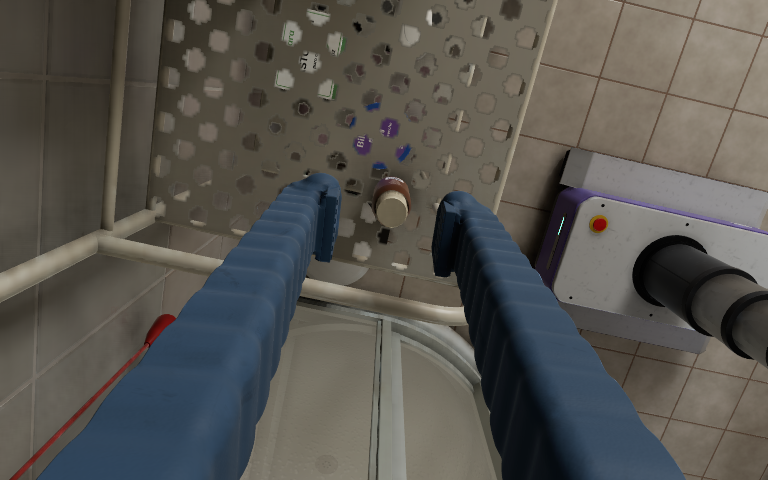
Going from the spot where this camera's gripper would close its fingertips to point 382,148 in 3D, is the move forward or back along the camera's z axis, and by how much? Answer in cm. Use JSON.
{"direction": "forward", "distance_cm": 8.1}

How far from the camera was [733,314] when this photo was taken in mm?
974

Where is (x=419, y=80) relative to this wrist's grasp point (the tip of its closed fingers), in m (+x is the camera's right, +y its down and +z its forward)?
(0.025, -0.109, 0.067)

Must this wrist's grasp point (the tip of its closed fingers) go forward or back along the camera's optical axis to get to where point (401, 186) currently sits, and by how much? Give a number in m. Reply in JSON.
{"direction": "forward", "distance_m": 0.047}

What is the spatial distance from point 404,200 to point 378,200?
0.02 meters

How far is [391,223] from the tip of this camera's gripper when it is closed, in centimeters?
2.6

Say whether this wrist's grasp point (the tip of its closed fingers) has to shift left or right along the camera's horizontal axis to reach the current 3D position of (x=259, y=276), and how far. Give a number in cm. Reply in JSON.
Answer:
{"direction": "left", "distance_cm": 3.8}

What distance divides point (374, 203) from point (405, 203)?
0.03m

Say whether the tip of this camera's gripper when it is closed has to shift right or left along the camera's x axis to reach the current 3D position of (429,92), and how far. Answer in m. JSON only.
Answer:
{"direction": "right", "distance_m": 0.032}

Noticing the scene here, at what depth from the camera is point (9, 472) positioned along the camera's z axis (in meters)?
0.33

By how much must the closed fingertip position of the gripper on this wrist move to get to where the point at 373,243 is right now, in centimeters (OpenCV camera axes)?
(-1.0, 1.3, 10.2)

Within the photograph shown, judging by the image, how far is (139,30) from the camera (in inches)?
14.81

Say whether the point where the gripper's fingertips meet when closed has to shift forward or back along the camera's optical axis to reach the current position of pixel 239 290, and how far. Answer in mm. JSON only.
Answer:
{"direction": "back", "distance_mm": 166}

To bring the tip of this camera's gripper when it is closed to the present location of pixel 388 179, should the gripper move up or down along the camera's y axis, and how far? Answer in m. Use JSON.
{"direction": "up", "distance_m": 0.035}

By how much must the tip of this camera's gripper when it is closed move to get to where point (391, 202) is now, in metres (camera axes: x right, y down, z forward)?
(0.003, -0.014, 0.022)

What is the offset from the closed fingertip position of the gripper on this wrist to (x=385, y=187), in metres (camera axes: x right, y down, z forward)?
(-0.001, -0.026, 0.041)

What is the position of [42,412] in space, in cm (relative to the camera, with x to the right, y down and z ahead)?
(-24.6, 12.4, 35.7)

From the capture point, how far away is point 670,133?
1439 millimetres

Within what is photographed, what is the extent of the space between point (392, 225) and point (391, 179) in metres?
0.05

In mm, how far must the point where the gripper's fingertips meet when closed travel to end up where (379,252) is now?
106
